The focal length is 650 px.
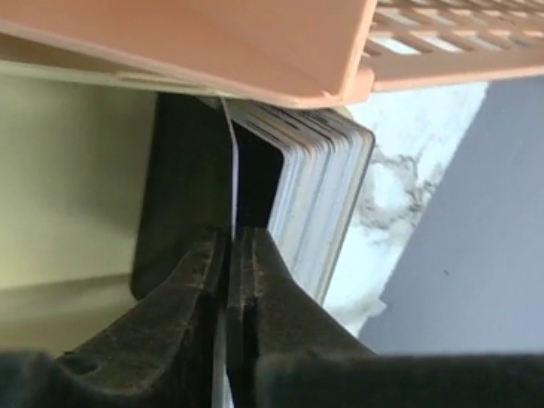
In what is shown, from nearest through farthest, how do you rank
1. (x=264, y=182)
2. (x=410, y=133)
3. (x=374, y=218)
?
(x=264, y=182) < (x=410, y=133) < (x=374, y=218)

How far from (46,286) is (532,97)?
11.62 inches

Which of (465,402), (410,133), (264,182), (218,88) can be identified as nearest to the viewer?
(465,402)

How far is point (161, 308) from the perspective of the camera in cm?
9.5

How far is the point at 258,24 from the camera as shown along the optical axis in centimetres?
13.5

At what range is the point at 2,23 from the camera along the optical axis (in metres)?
0.116

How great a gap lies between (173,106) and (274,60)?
6.9 centimetres

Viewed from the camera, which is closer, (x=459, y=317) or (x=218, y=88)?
(x=218, y=88)

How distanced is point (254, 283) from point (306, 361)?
0.234 feet

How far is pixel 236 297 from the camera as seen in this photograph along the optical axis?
0.101 meters

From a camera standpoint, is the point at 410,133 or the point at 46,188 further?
the point at 410,133

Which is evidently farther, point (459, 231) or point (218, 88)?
point (459, 231)

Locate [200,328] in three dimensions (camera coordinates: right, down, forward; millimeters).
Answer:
(-10, 17, 89)

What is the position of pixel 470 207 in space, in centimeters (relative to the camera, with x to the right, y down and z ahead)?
(12.6, 0.2, 41.2)

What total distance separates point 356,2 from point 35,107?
10.5 cm

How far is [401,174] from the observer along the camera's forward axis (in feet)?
1.108

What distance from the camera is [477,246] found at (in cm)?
41.1

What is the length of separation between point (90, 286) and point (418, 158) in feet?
0.618

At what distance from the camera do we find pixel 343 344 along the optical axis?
0.081m

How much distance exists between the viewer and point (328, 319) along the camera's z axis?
9.1 cm

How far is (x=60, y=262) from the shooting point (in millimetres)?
214

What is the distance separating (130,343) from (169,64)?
5.6 cm

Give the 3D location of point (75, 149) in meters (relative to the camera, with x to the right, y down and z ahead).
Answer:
(-0.059, -0.017, 0.194)
